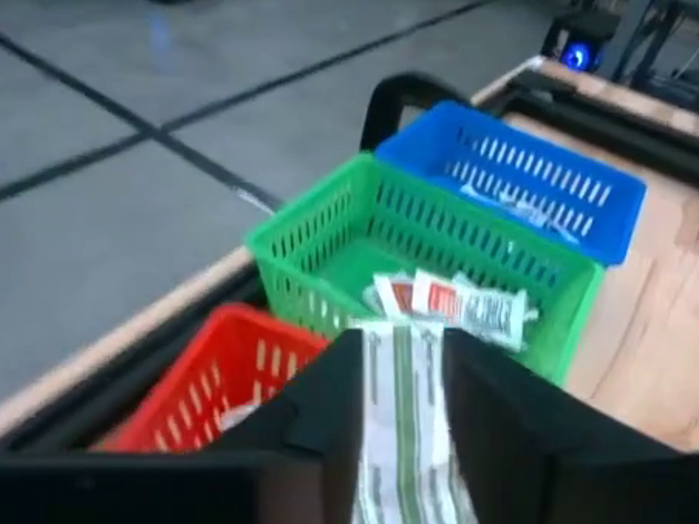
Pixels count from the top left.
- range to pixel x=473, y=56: 2.987 m
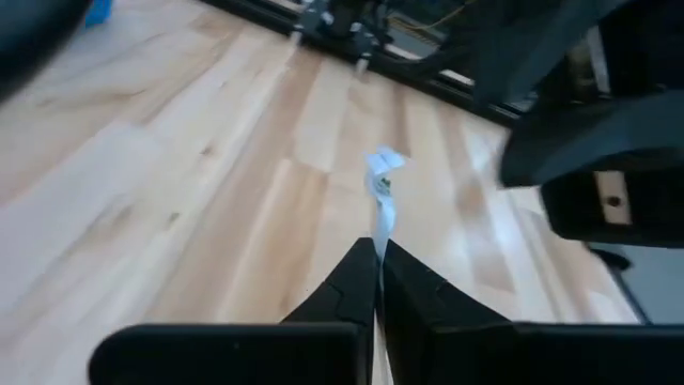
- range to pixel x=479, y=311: 0.063 m
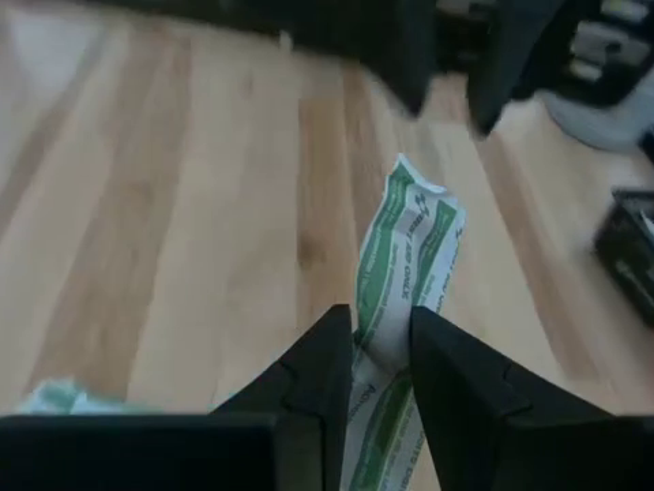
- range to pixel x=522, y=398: 0.062 m
